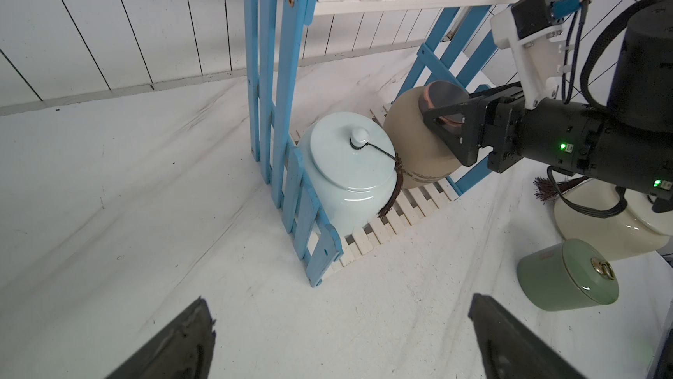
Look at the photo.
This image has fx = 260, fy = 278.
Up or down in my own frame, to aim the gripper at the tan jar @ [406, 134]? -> down
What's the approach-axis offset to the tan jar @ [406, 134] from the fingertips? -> approx. 25.0cm
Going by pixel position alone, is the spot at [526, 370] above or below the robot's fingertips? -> below
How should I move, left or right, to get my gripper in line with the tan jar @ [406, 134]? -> right
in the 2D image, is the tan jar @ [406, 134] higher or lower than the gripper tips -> higher
